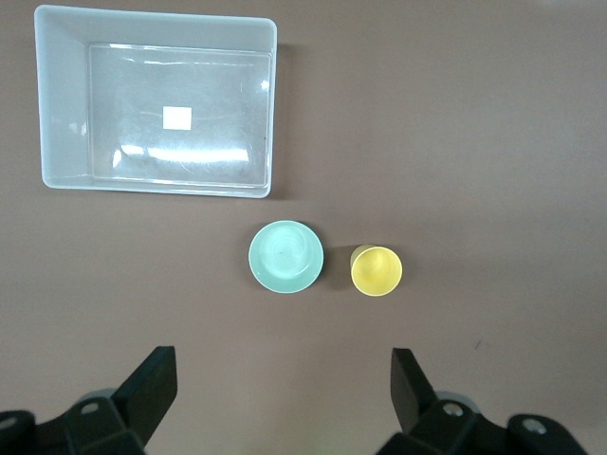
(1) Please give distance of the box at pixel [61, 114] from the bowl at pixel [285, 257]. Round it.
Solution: Roughly 0.41 metres
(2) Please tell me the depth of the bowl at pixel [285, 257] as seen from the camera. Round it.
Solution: Roughly 0.63 metres
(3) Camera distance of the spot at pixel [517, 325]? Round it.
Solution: Roughly 0.66 metres
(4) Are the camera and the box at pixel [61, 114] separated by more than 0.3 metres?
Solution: Yes
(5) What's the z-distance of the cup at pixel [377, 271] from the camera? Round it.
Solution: Roughly 0.60 metres
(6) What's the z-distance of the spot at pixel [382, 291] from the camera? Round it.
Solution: Roughly 0.57 metres
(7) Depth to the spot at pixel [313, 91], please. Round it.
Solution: Roughly 0.60 metres
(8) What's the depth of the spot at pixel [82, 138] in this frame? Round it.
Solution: Roughly 0.59 metres
